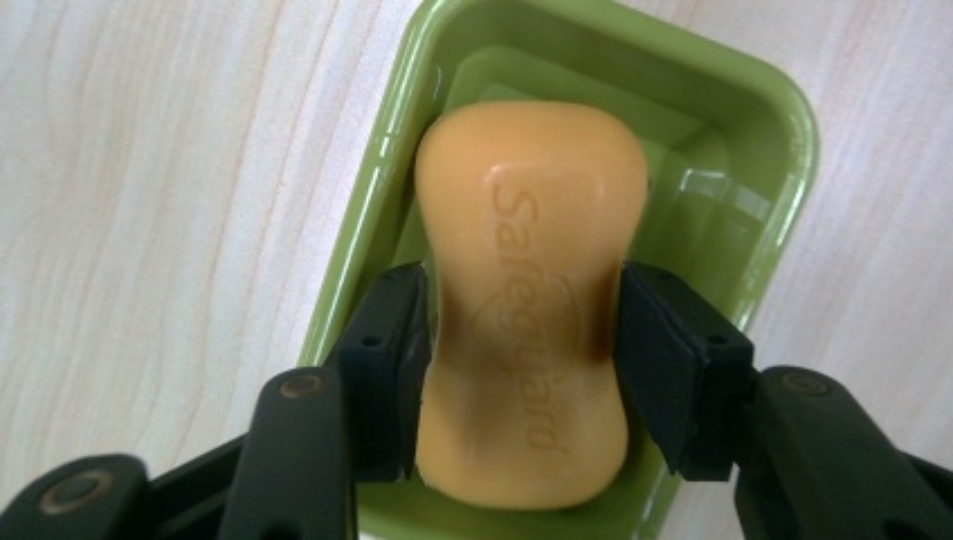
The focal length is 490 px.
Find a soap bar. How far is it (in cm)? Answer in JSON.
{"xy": [531, 178], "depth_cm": 7.8}
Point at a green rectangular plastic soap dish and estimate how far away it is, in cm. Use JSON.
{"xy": [715, 111], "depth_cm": 11.4}
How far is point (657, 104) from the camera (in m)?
0.121
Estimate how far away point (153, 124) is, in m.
0.132
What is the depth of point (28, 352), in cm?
14.0
